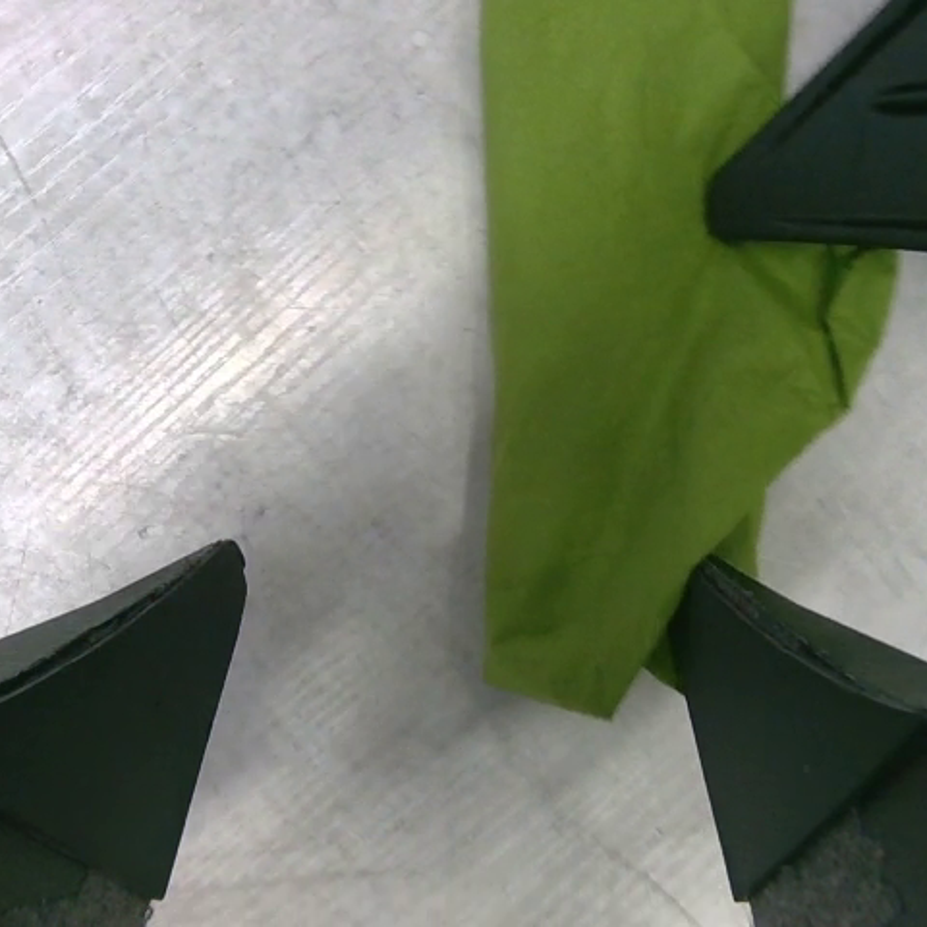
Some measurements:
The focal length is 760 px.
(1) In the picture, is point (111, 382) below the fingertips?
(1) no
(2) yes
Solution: (1) no
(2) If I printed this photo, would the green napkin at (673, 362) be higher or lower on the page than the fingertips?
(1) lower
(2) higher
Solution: (2) higher
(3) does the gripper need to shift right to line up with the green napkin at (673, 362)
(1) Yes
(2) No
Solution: (1) Yes
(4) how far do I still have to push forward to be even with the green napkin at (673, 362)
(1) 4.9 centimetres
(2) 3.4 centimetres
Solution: (2) 3.4 centimetres
